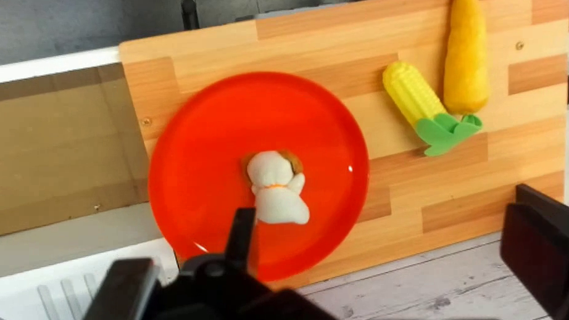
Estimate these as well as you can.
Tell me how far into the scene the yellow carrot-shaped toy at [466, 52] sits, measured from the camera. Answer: 368 mm or so.
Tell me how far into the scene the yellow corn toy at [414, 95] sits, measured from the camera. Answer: 366 mm or so.
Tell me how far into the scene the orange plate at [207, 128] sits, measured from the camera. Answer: 375 mm or so.
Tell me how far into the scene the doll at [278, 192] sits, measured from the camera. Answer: 354 mm or so.
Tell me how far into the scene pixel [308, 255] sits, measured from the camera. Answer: 409 mm or so.
